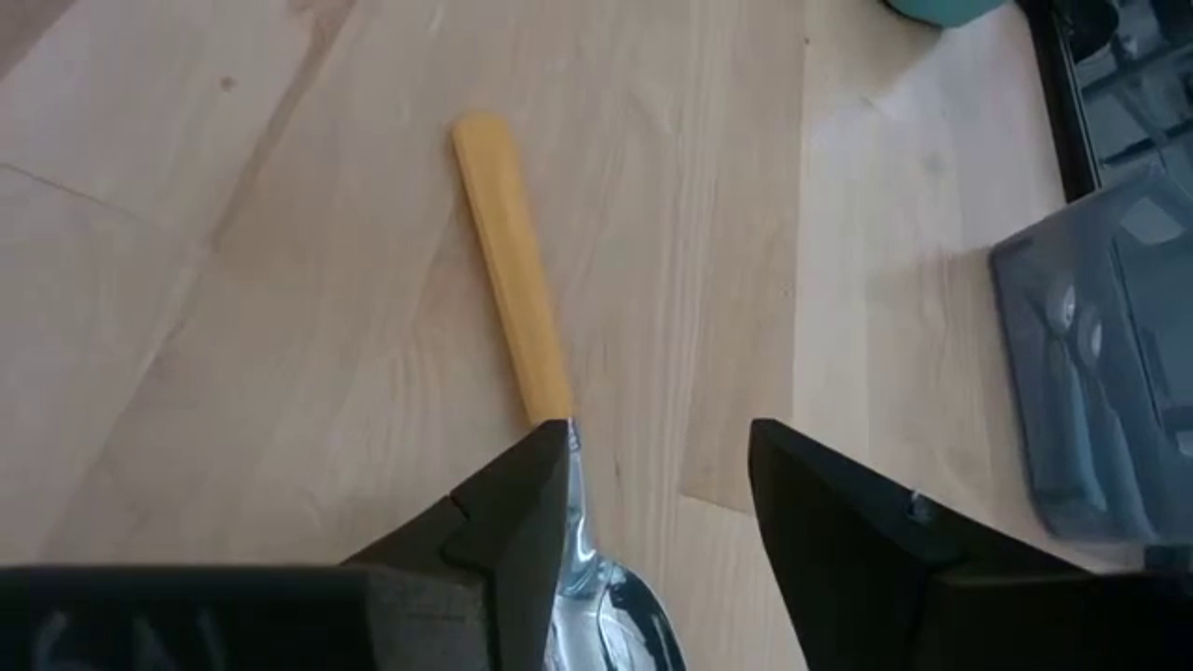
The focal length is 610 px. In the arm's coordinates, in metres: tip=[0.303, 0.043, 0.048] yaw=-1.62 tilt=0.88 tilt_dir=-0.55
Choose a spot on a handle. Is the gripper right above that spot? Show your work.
Handle: pixel (487, 151)
Going straight down, the gripper lands at: (523, 485)
Offset right in the picture: about -0.021 m
Offset up in the picture: about 0.093 m
Picture right, in the arm's axes = (cos(yaw), sin(yaw)) = (cos(-1.62), sin(-1.62)) = (-0.049, -0.999)
Picture up, in the arm's axes = (-sin(yaw), cos(yaw)) = (0.999, -0.049)
Move = offset right * picture right + offset up * picture up = -0.021 * (-0.049, -0.999) + 0.093 * (0.999, -0.049) = (0.094, 0.016) m
Goal = tip + move = (0.303, 0.043) + (0.094, 0.016) = (0.397, 0.059) m
Length of the move = sqrt(0.094^2 + 0.016^2) = 0.095 m
Lined up (within 0.02 m)? 0.095 >= 0.02, so no
